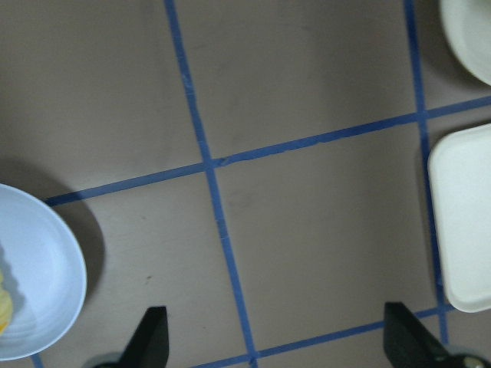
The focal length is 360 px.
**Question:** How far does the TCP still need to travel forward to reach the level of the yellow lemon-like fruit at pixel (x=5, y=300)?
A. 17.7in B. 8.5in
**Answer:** B

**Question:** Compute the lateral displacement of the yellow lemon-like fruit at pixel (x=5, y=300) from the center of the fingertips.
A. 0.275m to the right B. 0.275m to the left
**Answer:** B

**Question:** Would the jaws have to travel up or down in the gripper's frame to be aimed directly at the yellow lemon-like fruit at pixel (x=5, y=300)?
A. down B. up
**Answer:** A

